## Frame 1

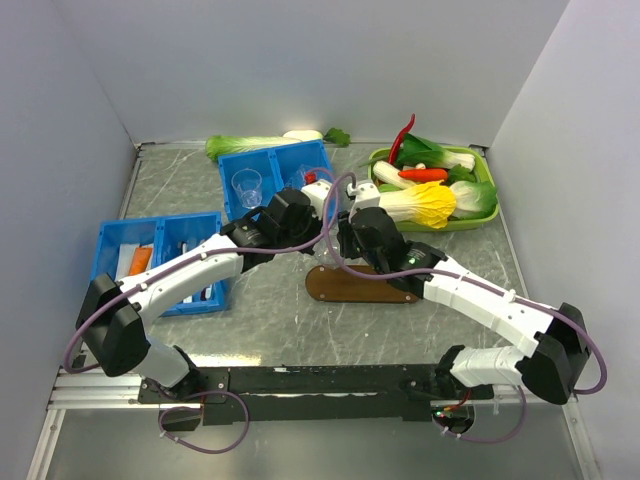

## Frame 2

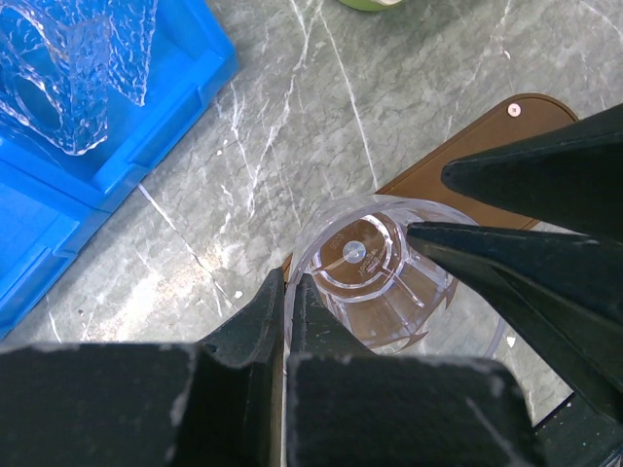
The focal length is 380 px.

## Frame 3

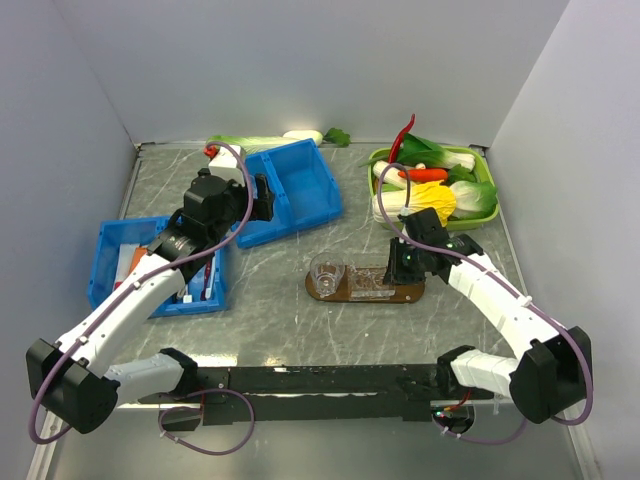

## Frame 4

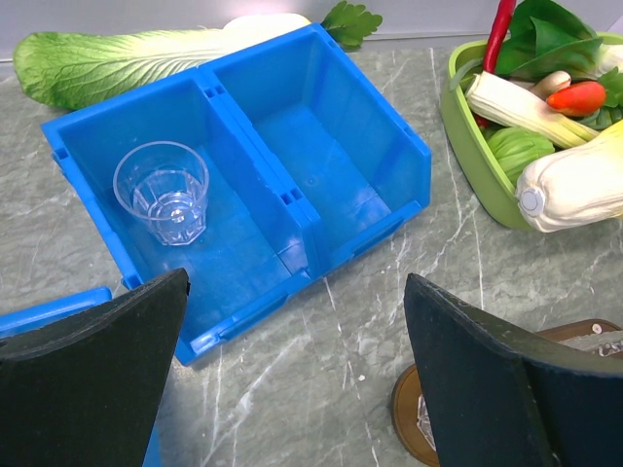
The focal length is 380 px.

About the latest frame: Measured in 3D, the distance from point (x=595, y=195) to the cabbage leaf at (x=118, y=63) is 50.7 cm.
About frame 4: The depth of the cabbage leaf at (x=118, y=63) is 41.7 cm.
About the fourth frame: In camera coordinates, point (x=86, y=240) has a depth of 40.8 cm.
